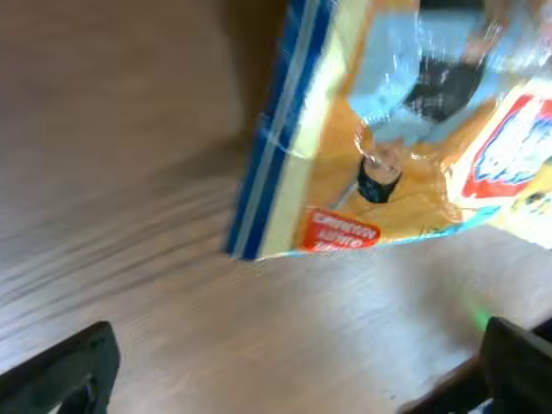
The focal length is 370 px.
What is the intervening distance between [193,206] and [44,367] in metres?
0.09

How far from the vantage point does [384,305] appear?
0.25 m

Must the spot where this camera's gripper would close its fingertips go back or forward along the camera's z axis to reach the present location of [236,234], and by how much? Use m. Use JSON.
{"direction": "forward", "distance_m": 0.043}

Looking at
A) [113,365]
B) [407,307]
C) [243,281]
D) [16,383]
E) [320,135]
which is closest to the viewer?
[16,383]

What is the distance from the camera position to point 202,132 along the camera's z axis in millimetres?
140

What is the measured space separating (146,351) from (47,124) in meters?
0.12

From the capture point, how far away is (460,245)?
0.802 feet

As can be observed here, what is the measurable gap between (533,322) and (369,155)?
1.197 feet

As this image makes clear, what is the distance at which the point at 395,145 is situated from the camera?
0.13 metres

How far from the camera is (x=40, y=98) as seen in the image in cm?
11.6

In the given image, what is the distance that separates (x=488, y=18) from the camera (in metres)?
0.10

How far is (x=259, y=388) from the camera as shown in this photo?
242mm

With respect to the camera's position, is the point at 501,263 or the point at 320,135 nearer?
the point at 320,135

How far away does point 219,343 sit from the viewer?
0.20 m

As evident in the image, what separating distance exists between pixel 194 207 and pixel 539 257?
0.977 ft

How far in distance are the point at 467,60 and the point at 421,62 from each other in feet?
0.05

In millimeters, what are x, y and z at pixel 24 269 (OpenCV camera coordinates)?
(-92, 23, 143)

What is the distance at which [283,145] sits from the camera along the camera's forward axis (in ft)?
0.42

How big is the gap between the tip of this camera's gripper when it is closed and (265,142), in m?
0.07

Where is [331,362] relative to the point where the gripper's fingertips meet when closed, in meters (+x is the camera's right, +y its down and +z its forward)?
(0.034, 0.076, 0.166)

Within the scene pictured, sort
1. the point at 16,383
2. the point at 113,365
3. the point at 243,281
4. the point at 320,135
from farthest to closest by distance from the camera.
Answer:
the point at 243,281 → the point at 320,135 → the point at 113,365 → the point at 16,383

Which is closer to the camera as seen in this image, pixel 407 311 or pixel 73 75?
pixel 73 75

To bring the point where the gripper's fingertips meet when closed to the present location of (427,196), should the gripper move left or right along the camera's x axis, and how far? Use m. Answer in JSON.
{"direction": "right", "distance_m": 0.052}

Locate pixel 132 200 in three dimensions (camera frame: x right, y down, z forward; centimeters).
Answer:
(-5.3, -0.2, 14.4)

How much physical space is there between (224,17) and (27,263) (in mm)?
113

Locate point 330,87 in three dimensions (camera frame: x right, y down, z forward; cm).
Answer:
(1.8, -3.8, 11.8)

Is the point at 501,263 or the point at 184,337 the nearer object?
the point at 184,337
